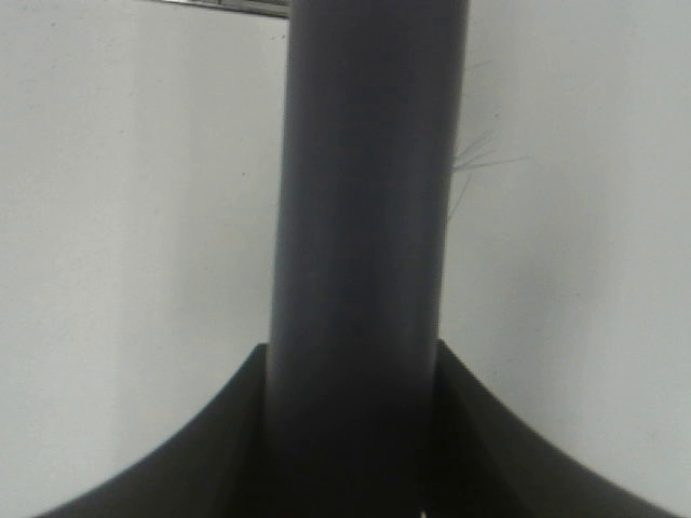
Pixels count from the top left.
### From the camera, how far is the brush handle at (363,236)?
Roughly 91 mm.

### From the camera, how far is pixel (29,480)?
Roughly 191 mm.

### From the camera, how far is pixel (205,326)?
Roughly 199 mm.

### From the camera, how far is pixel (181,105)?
Roughly 191 mm.

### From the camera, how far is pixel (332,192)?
Roughly 92 mm.

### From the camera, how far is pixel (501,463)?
Roughly 71 mm.

